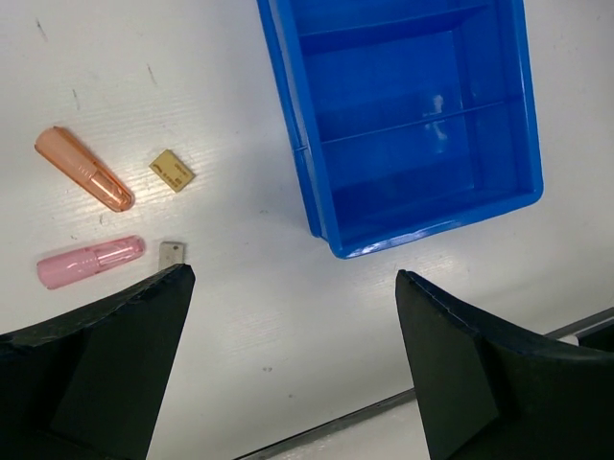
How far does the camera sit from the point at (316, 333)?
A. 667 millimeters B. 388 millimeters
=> B
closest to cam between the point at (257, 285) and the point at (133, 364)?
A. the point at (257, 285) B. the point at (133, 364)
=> B
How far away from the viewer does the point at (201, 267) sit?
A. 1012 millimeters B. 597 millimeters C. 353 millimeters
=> C
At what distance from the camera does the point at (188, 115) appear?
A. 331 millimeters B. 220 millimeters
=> A
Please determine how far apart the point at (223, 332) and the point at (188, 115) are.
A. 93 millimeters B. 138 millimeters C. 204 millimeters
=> C
